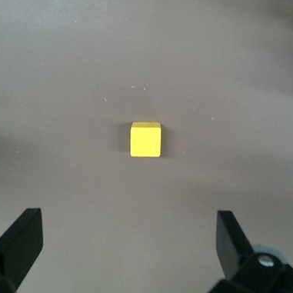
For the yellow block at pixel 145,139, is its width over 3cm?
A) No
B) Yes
B) Yes
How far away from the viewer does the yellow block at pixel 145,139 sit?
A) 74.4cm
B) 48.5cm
B) 48.5cm
